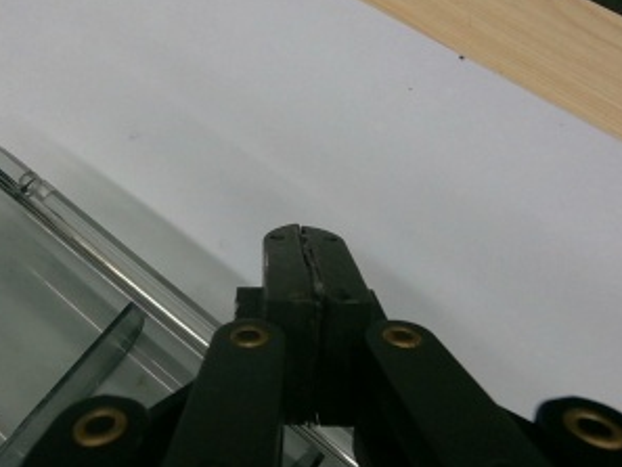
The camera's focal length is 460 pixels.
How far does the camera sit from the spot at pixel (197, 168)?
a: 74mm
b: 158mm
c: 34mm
b
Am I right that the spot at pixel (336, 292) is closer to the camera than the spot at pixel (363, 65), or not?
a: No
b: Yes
b
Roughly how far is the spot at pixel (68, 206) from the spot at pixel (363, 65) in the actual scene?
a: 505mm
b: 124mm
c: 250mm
b
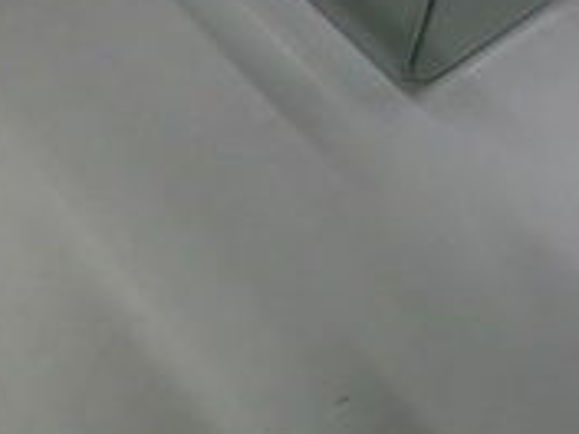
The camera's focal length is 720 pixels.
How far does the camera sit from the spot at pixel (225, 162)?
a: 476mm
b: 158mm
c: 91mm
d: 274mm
b
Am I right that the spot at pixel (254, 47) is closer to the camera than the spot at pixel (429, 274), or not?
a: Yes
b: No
b
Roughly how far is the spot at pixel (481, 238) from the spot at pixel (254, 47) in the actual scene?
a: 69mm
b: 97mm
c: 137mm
a
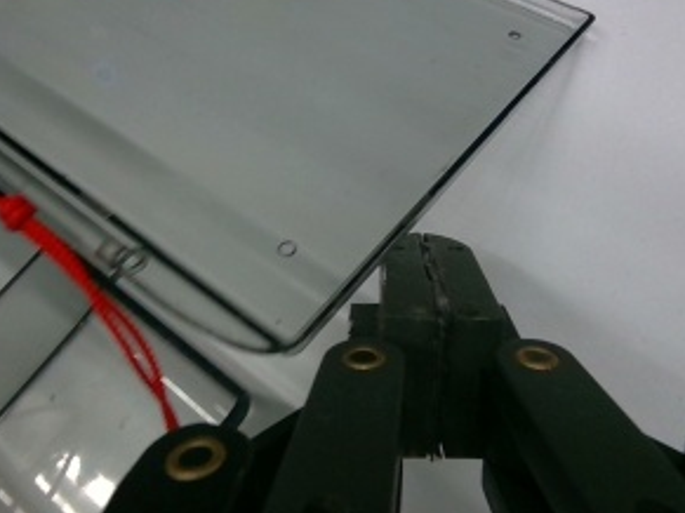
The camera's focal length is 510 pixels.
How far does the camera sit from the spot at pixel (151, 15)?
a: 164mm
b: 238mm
a
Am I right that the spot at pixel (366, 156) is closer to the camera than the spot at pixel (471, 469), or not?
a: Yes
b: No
b
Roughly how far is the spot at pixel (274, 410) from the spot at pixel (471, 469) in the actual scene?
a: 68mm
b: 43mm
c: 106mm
b
